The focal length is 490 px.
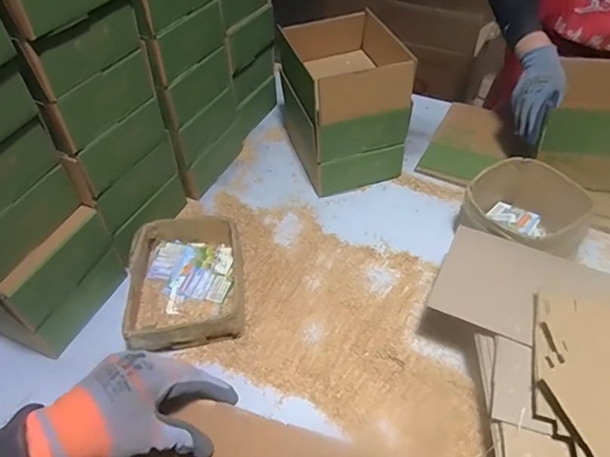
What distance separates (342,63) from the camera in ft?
3.58

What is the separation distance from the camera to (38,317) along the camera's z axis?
2.476 ft

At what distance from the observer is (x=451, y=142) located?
3.676ft

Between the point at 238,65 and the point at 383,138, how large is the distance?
36.9 centimetres

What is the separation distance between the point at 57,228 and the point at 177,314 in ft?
0.75

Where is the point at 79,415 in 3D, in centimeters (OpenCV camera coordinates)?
(-17.5, 14.6, 38.1)

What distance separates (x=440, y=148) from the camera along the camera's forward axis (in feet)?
3.64

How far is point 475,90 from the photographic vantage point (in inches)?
80.16

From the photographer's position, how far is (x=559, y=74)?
3.056ft

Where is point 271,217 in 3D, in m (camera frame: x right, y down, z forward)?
(-0.069, -0.022, 1.005)

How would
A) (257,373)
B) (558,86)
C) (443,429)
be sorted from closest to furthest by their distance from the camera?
1. (443,429)
2. (257,373)
3. (558,86)

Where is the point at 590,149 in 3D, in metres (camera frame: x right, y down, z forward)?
(0.525, -0.145, 0.902)

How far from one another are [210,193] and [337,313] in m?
0.42

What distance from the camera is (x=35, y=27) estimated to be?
0.62m

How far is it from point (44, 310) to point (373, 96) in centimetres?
66.2

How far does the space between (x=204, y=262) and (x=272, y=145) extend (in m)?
0.42

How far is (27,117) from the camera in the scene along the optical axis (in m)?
0.66

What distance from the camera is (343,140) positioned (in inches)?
37.65

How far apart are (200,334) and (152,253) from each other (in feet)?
0.71

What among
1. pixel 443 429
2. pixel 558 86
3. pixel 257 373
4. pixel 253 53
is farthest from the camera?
pixel 253 53

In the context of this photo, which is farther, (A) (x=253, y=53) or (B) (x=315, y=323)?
(A) (x=253, y=53)

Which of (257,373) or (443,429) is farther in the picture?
(257,373)

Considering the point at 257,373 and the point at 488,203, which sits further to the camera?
the point at 488,203
